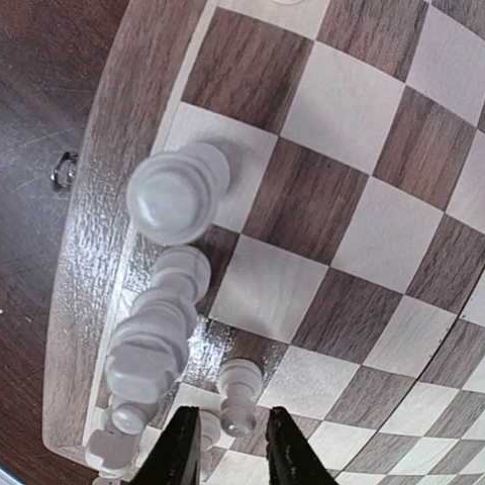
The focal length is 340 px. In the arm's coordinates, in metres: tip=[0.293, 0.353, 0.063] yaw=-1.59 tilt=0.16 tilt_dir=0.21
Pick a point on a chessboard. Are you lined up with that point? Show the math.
Chessboard: at (372, 245)
Where the gripper would land: (230, 420)
Error right in the image ≈ 0.044 m
Error up in the image ≈ 0.048 m
Image right, in the arm's axes = (cos(yaw), sin(yaw)) = (cos(-1.59), sin(-1.59)) = (-0.019, -1.000)
Image up, in the arm's axes = (-sin(yaw), cos(yaw)) = (1.000, -0.019)
Move = error right × image right + error up × image up = 0.044 × (-0.019, -1.000) + 0.048 × (1.000, -0.019) = (0.047, -0.045) m
New position = tip + move = (0.293, 0.353) + (0.047, -0.045) = (0.340, 0.308) m
Distance to move = √(0.047² + (-0.045)²) = 0.065 m
Lined up (within 0.02 m)? 0.065 ≥ 0.02, so no
